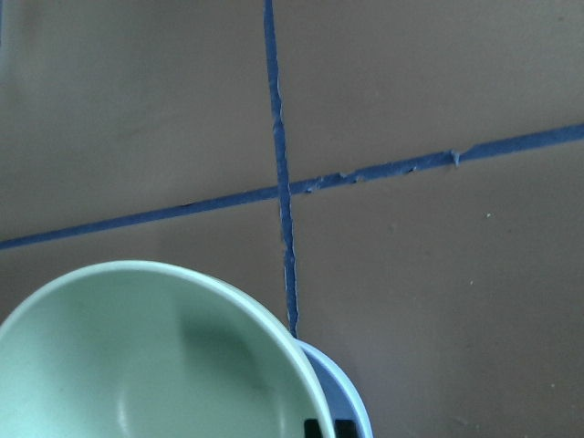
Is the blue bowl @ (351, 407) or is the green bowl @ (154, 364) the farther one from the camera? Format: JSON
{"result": "blue bowl"}

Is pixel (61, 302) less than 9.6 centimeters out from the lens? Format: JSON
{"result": false}

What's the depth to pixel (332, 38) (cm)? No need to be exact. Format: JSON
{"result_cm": 33}

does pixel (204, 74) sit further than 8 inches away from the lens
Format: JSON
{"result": true}

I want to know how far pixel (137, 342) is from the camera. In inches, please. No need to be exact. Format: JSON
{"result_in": 8}

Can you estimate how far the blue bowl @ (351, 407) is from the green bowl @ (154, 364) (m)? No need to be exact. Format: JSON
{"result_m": 0.13}

